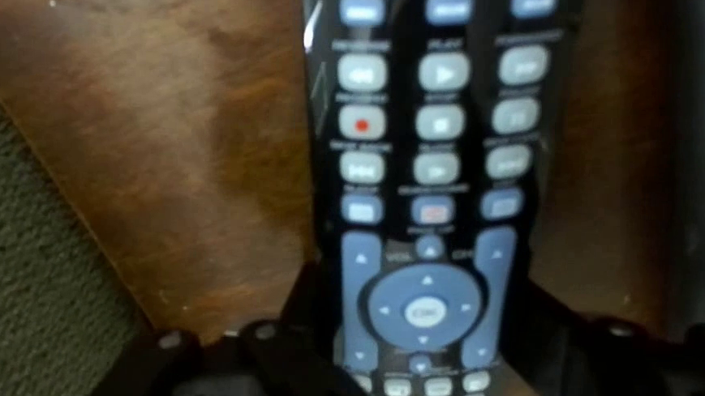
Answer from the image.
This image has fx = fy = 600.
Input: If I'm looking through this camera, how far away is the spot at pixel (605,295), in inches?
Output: 6.8 in
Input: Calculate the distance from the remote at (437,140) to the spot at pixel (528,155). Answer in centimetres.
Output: 1.8 cm
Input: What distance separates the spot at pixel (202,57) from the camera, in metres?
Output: 0.131 m
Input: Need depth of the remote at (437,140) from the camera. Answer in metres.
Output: 0.114 m
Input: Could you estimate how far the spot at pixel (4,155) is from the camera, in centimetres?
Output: 14.2 cm
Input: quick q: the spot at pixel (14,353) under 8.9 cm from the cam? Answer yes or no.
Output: no
